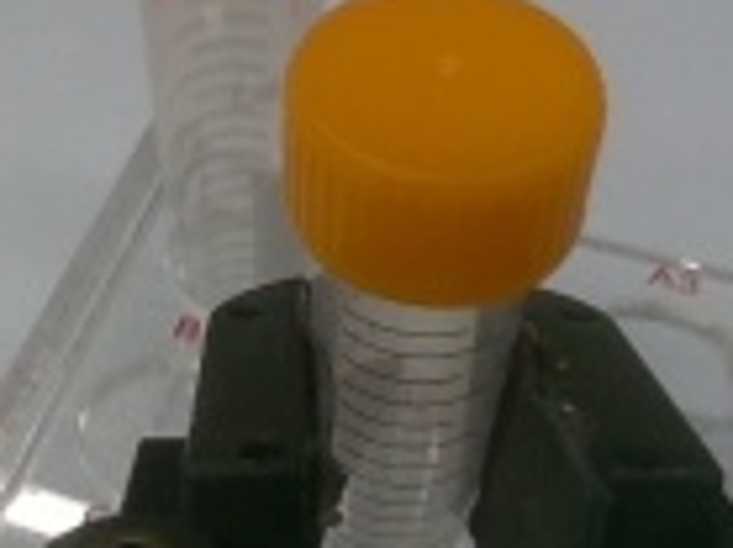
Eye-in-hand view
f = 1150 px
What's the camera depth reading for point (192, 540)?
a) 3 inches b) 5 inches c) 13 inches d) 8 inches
a)
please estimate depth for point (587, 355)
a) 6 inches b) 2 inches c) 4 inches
c)
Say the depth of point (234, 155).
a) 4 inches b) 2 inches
a)
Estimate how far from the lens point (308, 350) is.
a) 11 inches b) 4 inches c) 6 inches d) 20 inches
b)
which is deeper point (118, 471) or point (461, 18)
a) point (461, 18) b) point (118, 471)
b)
